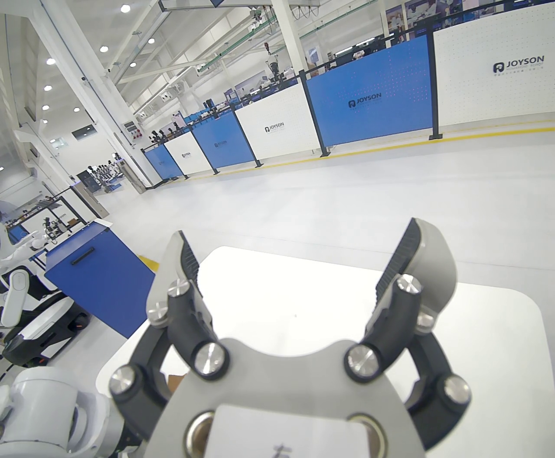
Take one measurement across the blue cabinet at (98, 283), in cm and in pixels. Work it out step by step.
True span ≈ 41.9 cm
Opposite edges: (79, 305), (130, 249)
Span in the image = sqrt((130 - 79)^2 + (305 - 249)^2) = 76 px
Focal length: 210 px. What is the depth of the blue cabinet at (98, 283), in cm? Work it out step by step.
Depth = focal length * true span / span in the image = 210 * 41.9 / 76 = 115.8 cm
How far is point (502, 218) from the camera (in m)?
1.269
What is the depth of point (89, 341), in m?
1.651
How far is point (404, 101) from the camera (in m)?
2.421
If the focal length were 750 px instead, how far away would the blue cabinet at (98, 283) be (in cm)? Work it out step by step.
Depth = focal length * true span / span in the image = 750 * 41.9 / 76 = 413.5 cm
